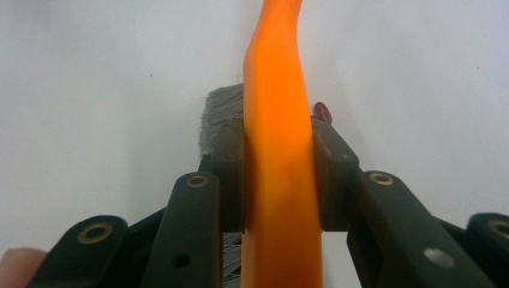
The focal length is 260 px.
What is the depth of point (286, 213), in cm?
7.9
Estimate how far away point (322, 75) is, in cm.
16.4
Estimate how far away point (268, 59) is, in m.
0.09
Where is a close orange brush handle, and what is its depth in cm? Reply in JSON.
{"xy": [281, 240], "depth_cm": 7.7}
